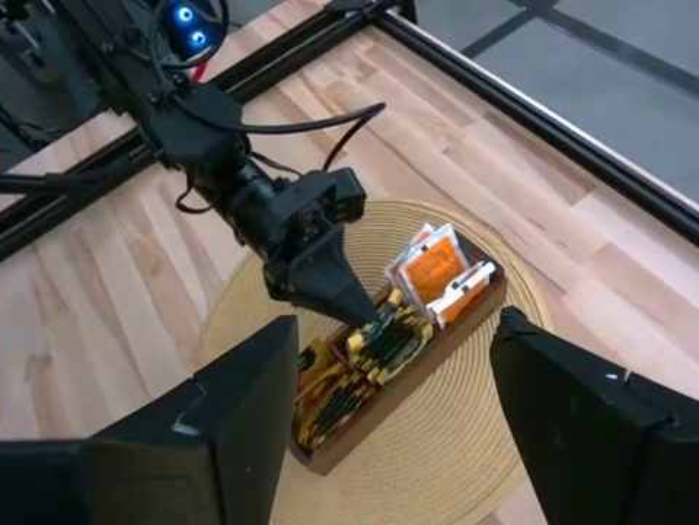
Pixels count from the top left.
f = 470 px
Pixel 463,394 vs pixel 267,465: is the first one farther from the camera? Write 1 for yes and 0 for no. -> 1
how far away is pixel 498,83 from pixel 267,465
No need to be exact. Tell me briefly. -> Around 25 in, point to point.
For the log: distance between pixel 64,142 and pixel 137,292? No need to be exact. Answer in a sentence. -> They're about 14 in apart.
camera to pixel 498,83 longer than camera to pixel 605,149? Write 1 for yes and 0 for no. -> 1
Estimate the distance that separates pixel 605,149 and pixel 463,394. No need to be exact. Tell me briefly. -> Roughly 12 in.
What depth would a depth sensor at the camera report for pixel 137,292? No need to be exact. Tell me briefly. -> 23 in from the camera.
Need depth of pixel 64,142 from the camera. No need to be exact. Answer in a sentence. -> That's 31 in.
